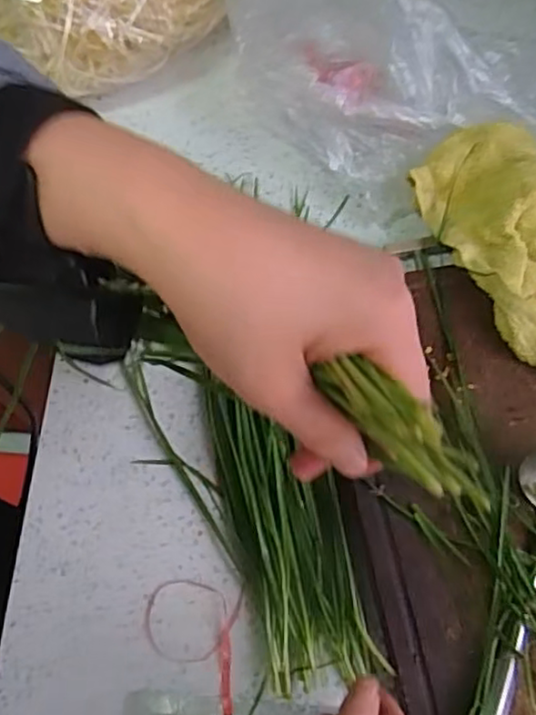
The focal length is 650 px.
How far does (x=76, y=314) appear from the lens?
0.862 feet

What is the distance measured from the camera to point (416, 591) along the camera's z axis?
40.9cm

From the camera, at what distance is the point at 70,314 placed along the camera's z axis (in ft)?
0.860

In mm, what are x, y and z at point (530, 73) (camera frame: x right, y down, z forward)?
(221, -239, 552)

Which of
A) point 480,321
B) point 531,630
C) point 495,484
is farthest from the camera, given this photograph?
point 480,321

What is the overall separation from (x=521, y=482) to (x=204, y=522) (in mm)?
213

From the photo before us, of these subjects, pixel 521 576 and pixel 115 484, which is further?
pixel 115 484

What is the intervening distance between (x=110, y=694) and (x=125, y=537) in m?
0.095

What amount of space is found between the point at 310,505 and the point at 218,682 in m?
0.124

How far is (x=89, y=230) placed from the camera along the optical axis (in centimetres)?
21.3

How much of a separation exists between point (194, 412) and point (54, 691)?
0.199 meters

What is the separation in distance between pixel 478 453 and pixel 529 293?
12.0 centimetres

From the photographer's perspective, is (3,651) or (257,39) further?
(257,39)

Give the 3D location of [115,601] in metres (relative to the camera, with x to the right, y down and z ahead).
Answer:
(-0.100, 0.160, 0.420)

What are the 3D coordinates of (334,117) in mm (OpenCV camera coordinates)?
(52, -186, 510)

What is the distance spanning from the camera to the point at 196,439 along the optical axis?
46.3cm

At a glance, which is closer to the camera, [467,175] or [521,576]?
[521,576]

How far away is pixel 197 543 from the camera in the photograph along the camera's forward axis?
1.428 feet

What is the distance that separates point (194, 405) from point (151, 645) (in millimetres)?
162

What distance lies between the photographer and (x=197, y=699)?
1.312 feet

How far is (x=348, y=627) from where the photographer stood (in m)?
0.409

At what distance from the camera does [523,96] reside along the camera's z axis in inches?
21.20

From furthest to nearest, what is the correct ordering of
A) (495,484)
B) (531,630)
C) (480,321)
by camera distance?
1. (480,321)
2. (495,484)
3. (531,630)
